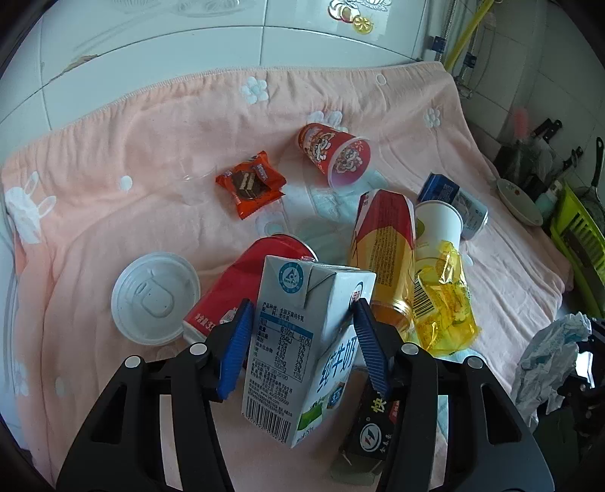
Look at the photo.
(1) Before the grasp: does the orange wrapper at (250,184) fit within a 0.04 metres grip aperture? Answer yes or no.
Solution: No
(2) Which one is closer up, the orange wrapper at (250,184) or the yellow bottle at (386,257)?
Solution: yellow bottle
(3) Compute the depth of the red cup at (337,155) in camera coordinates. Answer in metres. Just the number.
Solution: 0.274
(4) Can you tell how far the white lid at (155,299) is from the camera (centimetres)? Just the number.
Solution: 18.3
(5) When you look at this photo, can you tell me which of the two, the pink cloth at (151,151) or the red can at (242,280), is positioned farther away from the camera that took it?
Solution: pink cloth
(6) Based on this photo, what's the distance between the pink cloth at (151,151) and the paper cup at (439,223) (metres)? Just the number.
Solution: 0.363
